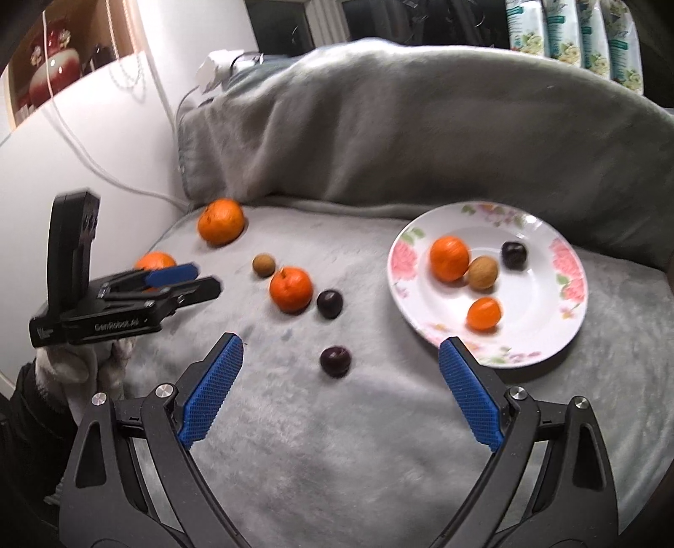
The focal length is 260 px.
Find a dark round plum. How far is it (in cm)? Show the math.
Location: (335, 358)
Endpoints: (320, 362), (351, 362)
Size in the image = 351 - 320 = 31 px
Real size ≈ 2.2 cm
Distance = focal length * real size / size in the image = 260 * 2.2 / 31 = 18.5 cm
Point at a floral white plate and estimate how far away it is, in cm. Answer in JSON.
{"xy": [544, 299], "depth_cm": 16.4}
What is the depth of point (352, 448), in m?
0.136
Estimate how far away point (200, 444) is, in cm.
14.7
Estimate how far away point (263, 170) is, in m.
0.335
